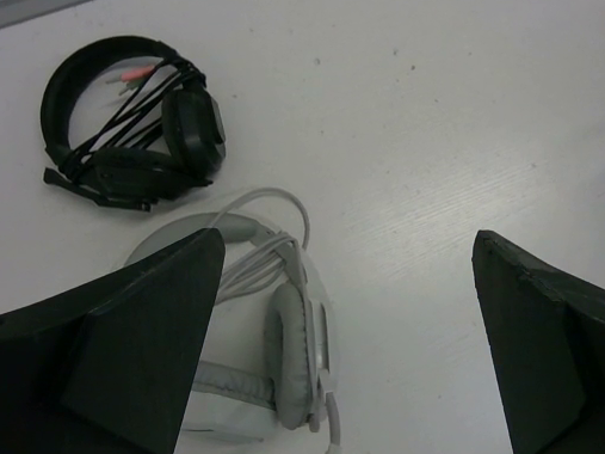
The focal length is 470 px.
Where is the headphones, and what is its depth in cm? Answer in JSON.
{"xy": [123, 176], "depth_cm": 40.7}
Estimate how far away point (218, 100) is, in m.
0.498
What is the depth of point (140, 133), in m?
0.460
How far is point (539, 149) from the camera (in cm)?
51.7
